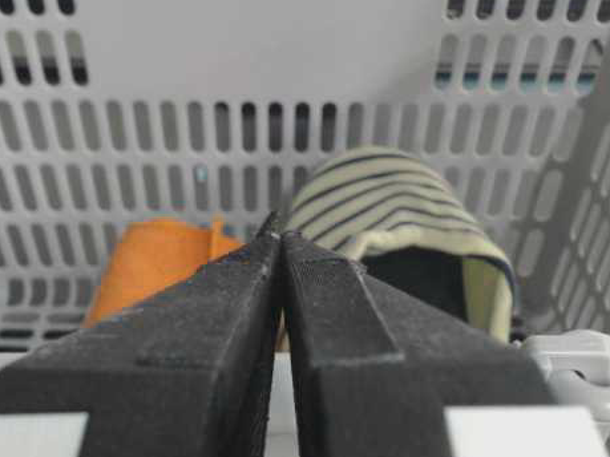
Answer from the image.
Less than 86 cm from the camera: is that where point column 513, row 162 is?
yes

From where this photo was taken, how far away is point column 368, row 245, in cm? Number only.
39.2

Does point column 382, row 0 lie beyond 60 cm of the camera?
no

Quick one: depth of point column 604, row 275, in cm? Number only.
48.4

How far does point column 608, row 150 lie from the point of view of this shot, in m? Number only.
0.485

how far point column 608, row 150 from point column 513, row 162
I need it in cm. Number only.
5.9

